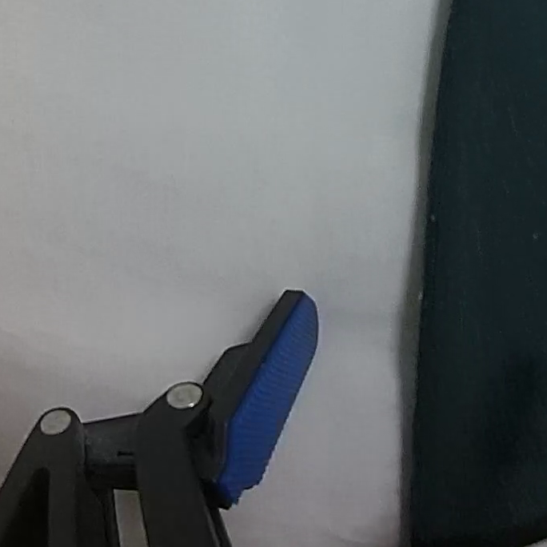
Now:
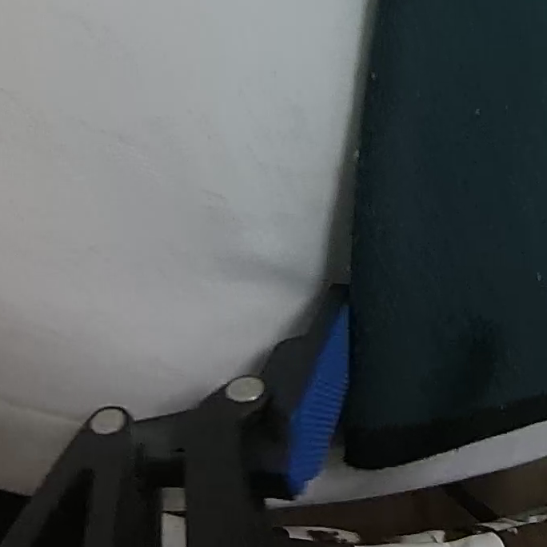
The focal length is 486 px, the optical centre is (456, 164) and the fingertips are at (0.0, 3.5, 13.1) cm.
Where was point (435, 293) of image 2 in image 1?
[496, 412]
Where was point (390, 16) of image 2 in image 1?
[445, 146]
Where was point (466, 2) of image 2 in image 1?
[519, 117]
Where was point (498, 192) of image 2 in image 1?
out of view
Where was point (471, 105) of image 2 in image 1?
[528, 229]
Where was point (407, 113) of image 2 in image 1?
[464, 246]
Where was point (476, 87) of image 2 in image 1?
[533, 204]
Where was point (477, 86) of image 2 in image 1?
[534, 203]
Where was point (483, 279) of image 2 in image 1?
[544, 390]
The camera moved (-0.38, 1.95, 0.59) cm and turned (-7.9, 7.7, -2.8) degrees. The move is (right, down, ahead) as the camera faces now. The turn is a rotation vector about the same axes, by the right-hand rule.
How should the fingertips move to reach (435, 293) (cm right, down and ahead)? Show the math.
In image 1: (496, 412)
Lens distortion: too large to triangulate
Estimated depth ~ 12.4 cm
Right of the camera = (x - centre x) * depth / focal length = (435 - 456) * 12.4 / 486 = -0.5 cm
Down from the camera = (y - centre y) * depth / focal length = (293 - 164) * 12.4 / 486 = 3.3 cm
Offset = (right, down, depth) - fingertips = (-0.5, 3.3, 12.4) - (0.0, 3.5, 13.1) = (-0.5, -0.2, -0.7) cm
Is that point where the fingertips would close? yes
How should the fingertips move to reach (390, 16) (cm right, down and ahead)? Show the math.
In image 1: (445, 146)
Lens distortion: too large to triangulate
Estimated depth ~ 14.2 cm
Right of the camera ~ -2.0 cm
Down from the camera ~ -4.5 cm
Offset = (right, down, depth) - fingertips = (-2.0, -4.5, 14.2) - (0.0, 3.5, 13.1) = (-2.0, -8.0, 1.1) cm
Is that point where the fingertips would close? no
